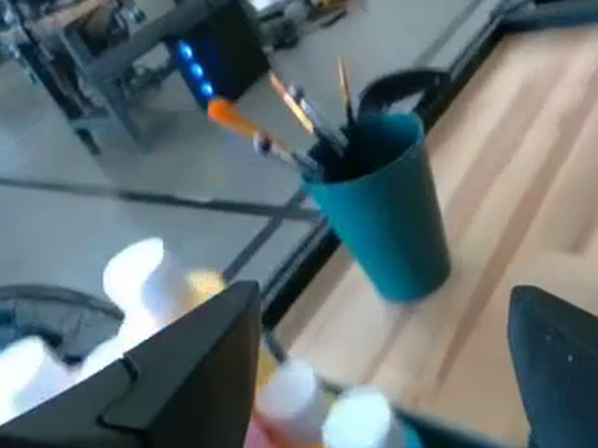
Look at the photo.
Estimate how far from the lens point <270, 216> is. Use feet. Leave out the unit.
Answer: 7.6
How far apart are point <312, 194> and point <413, 79> in real space, point to point? Use feet. Leave out the unit.
Answer: 0.9
Depth reading at point <150, 216>? Use feet. Leave out the unit.
Answer: 9.0
In this picture, how far from the camera is point <312, 194>? Use feet. Leave out the unit.
Answer: 1.2
Point <66, 276> — depth? Use feet. Leave out the unit.
Answer: 8.7
Along the viewing direction, how far away is point <413, 79>? Use feet. Leave out the unit.
Answer: 1.9
So how far away from us is point <405, 437> in this picture? Use feet. Leave out the unit.
Answer: 0.7
